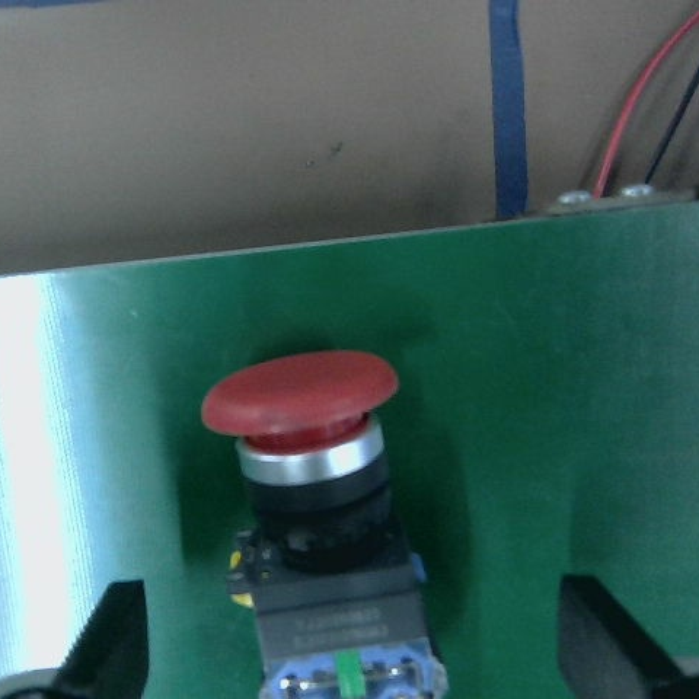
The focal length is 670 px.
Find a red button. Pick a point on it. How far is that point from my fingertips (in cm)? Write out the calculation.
Where the fingertips would meet: pixel (349, 598), depth ≈ 16.0 cm
Red button: pixel (300, 401), depth ≈ 13.3 cm
Ahead = object depth − fingertip depth = 13.3 − 16.0 = -2.7 cm
Right of the fingertips ≈ -1.2 cm
Down from the fingertips ≈ -4.9 cm
Straight-line distance = √(ahead² + right² + down²) = √((-2.7)² + (-1.2)² + (-4.9)²) = 5.7 cm
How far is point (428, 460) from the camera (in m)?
0.158
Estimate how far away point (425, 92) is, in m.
0.216
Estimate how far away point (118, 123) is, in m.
0.219
